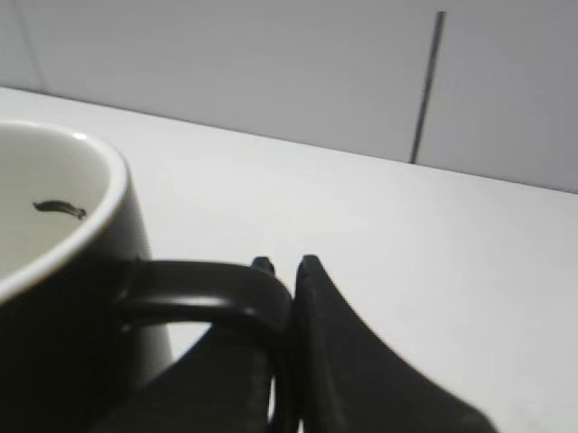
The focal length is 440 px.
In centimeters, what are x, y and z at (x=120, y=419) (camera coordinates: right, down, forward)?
(-2.1, 2.8, 5.6)

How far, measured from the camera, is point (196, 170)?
38.8cm

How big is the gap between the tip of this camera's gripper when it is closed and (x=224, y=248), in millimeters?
191

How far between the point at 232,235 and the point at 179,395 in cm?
25.7

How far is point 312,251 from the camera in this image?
0.311 m

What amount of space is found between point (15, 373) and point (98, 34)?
1.560 ft

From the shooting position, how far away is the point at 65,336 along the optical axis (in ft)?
0.232

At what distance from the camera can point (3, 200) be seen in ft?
0.388

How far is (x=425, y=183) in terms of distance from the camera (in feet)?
1.267

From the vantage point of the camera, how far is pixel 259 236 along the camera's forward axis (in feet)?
1.047

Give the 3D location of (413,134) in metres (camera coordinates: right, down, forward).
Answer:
(0.112, -0.060, 0.408)

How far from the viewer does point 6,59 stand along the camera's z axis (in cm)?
53.7

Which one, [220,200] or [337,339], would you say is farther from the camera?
[220,200]

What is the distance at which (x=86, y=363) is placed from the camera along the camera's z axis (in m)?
0.076

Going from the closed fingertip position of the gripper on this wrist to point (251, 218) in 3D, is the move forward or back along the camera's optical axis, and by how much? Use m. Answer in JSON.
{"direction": "forward", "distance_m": 0.212}

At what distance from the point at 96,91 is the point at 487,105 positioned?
1.367ft

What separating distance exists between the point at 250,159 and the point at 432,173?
0.538 feet

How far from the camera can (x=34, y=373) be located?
0.067 m

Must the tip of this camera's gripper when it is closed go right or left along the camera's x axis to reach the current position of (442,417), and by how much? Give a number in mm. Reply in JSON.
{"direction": "right", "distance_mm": 20}

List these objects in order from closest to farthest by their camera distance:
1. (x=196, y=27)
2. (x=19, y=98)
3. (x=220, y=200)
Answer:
(x=220, y=200), (x=196, y=27), (x=19, y=98)

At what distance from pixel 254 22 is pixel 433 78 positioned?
164 mm

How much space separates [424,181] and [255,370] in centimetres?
34.3

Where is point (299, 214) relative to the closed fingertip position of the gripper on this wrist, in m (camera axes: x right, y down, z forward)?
(0.008, -0.014, 0.222)

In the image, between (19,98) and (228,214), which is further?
(19,98)

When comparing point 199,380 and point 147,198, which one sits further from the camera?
point 147,198

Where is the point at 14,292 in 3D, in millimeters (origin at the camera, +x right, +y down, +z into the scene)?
(-39, 13, 63)

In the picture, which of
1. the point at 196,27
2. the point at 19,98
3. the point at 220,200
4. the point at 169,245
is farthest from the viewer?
the point at 19,98
